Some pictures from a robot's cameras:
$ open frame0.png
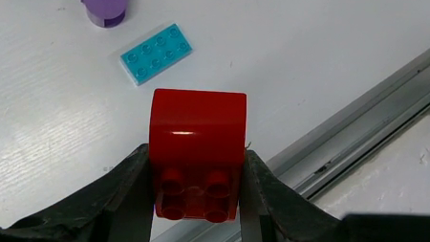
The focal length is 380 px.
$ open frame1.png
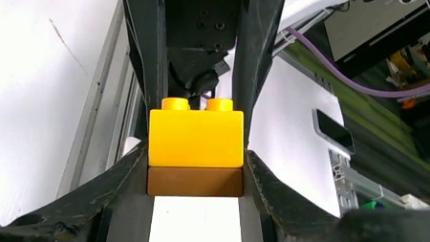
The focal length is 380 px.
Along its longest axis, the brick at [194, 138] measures 3.3 centimetres.
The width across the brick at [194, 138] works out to 2.0 centimetres.
